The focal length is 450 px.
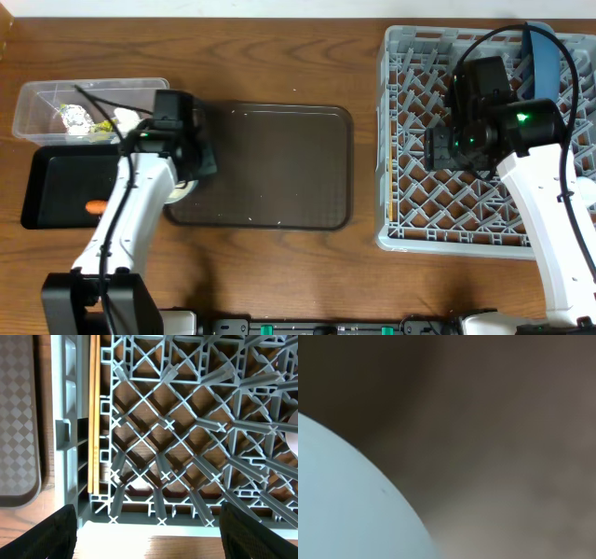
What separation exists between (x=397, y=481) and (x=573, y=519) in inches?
3.00

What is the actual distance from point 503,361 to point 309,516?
129 millimetres

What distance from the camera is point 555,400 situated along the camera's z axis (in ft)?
0.60

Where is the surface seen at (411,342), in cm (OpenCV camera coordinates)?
(-1.4, -4.1, 17.9)

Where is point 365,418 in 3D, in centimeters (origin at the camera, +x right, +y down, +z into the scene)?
(-3.3, -1.1, 18.3)

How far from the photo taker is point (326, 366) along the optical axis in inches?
7.07

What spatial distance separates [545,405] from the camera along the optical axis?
0.18 metres

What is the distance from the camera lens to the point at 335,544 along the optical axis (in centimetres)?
6.8

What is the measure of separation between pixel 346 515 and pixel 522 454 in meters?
0.12

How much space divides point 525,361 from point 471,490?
0.186ft

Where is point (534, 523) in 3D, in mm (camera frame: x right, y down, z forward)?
(37, 33, 191)

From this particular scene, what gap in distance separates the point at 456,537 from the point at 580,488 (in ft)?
0.19

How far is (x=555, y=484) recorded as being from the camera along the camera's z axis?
0.19 metres

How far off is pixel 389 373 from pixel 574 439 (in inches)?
3.16

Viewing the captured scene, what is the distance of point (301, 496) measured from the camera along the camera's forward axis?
0.07m

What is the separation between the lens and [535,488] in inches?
7.41

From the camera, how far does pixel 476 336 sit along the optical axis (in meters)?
0.18

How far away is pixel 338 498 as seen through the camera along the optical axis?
0.08m
